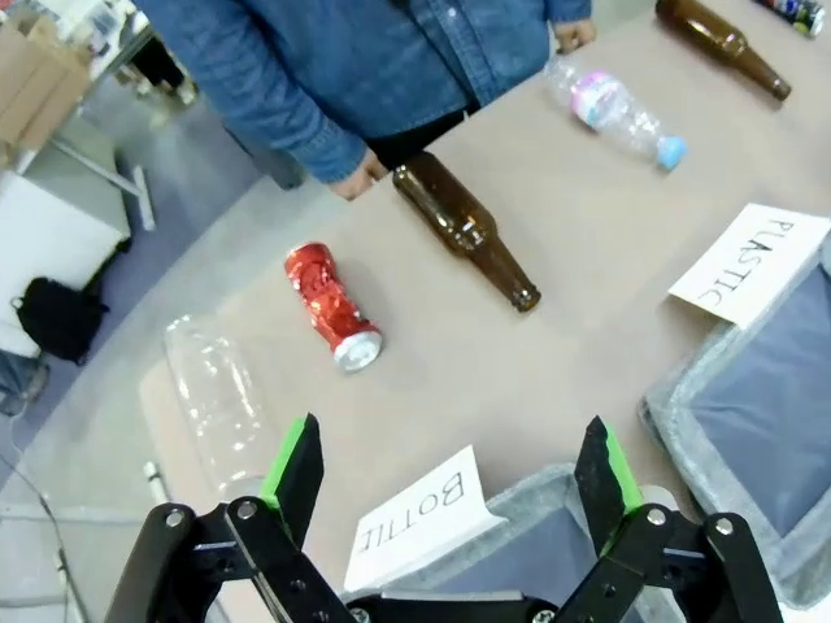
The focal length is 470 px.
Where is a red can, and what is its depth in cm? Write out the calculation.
Position in the image: (334, 305)
Endpoints: (296, 248), (369, 364)
Apparent size = sqrt((369 - 296)^2 + (364 - 248)^2) = 137 px
True size ≈ 13.9 cm
Depth = focal length * true size / apparent size = 470 * 13.9 / 137 = 47.7 cm
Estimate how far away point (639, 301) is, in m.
0.39
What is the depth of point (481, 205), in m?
0.43
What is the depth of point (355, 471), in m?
0.44
